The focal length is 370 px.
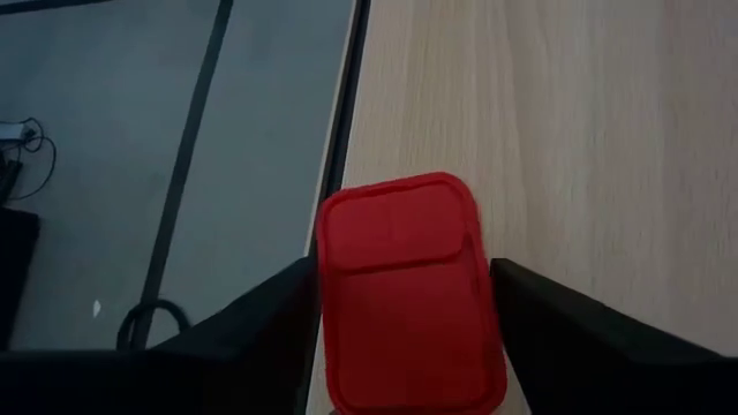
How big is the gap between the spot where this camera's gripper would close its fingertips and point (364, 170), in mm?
98

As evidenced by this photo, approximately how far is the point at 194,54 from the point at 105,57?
0.525 metres

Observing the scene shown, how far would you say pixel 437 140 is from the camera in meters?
0.191

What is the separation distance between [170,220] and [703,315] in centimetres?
151.5

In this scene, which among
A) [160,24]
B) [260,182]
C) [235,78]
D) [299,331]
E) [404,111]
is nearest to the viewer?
[299,331]

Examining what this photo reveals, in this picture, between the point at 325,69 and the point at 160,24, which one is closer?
the point at 325,69

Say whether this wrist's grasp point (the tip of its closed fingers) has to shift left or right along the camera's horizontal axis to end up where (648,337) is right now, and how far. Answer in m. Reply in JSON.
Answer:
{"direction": "right", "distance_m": 0.036}

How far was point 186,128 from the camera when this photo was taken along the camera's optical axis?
4.850 feet

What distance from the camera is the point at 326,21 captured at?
1431 mm

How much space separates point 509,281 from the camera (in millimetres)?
93

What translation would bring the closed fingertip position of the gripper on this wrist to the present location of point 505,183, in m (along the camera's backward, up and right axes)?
(-0.067, 0.032, 0.053)

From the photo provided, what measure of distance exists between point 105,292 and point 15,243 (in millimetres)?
474

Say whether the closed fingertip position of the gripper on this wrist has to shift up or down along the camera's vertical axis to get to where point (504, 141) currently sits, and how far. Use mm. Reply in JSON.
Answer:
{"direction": "up", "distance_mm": 53}

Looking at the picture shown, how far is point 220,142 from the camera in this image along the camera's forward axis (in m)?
1.409

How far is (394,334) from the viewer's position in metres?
0.095

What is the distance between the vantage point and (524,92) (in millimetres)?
185

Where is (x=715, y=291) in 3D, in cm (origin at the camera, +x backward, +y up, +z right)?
(-14.5, -3.1, 13.5)

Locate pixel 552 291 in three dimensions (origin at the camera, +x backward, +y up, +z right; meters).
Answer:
(-0.082, -0.018, 0.040)

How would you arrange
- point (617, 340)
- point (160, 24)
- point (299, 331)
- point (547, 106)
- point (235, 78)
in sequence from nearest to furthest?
point (617, 340) < point (299, 331) < point (547, 106) < point (235, 78) < point (160, 24)

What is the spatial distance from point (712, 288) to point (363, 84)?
18.5 centimetres

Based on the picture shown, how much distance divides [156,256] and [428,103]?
56.41 inches

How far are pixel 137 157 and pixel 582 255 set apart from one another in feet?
5.641

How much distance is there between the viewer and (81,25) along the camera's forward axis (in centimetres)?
185.5

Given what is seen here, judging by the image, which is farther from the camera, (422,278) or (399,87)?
(399,87)

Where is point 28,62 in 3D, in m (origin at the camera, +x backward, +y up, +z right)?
(-1.890, 0.759, -1.755)

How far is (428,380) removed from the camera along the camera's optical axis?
91mm

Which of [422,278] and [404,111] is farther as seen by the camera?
[404,111]
